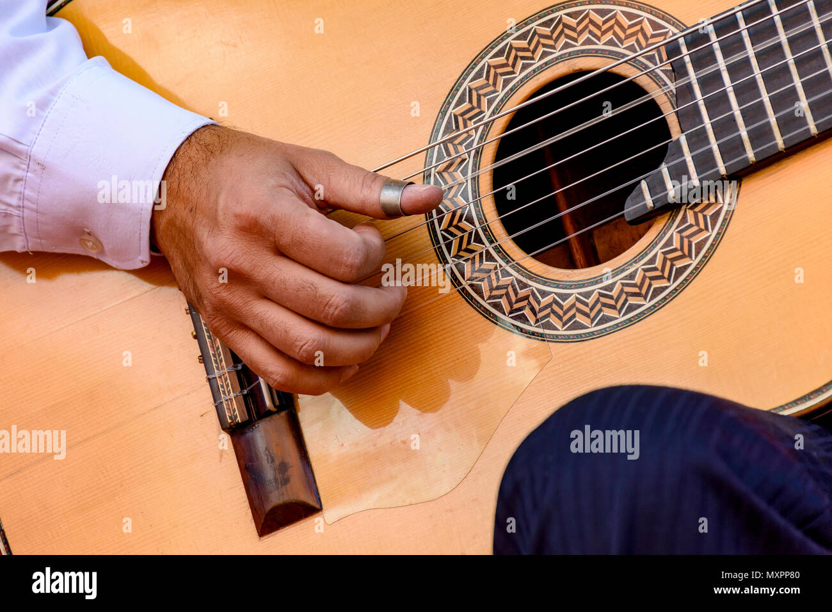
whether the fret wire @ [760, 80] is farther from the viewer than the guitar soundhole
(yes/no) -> No.
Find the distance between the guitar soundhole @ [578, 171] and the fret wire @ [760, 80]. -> ~94 millimetres.
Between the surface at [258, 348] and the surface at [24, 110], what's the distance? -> ~126 millimetres.
